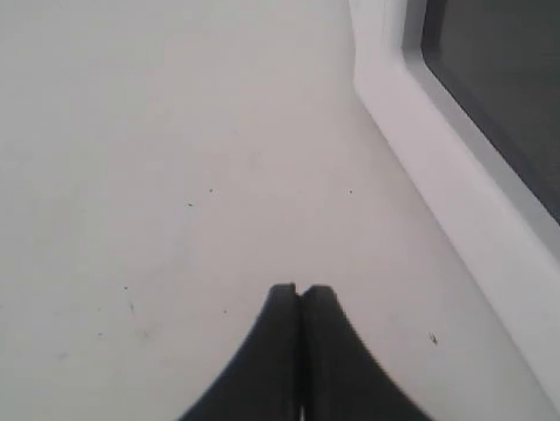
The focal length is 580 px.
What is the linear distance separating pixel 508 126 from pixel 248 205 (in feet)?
0.475

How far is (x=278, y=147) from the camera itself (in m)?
0.355

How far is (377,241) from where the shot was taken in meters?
0.299

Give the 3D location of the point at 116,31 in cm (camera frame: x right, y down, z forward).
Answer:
(-13.2, -14.5, 46.4)

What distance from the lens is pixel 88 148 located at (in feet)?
1.167

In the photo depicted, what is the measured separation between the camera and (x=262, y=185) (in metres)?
0.331

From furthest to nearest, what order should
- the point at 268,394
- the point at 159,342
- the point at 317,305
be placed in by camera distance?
the point at 159,342 > the point at 317,305 > the point at 268,394

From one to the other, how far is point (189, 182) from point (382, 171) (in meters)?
0.113

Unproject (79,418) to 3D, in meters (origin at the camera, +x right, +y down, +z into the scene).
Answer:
(-0.078, 0.080, 0.234)

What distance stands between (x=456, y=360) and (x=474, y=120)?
4.10 inches

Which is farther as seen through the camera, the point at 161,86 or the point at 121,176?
the point at 161,86

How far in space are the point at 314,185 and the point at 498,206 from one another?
12.3 cm

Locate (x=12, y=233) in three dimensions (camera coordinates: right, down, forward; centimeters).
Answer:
(-13.8, 1.1, 30.5)

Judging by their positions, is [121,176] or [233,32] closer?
[121,176]

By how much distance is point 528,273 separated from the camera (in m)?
0.220

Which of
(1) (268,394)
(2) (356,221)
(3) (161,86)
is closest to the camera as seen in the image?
(1) (268,394)

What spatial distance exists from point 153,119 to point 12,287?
0.142 metres

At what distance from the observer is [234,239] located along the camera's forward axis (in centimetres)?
30.1

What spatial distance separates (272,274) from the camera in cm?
28.4

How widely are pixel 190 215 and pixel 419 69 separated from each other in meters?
0.142

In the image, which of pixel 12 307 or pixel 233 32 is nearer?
pixel 12 307

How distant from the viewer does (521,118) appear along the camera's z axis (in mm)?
220

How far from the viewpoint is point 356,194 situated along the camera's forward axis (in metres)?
0.325
